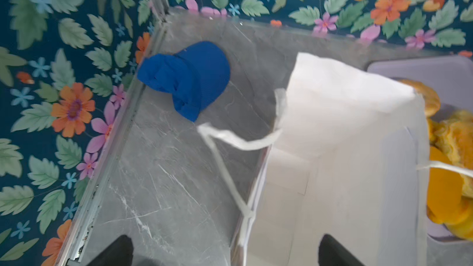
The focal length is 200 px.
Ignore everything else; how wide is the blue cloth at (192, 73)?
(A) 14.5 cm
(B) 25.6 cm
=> A
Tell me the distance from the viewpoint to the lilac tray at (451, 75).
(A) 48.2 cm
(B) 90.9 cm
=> A
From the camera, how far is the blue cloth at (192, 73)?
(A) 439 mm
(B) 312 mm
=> A
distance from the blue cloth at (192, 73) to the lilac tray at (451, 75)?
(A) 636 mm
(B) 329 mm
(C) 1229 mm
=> A
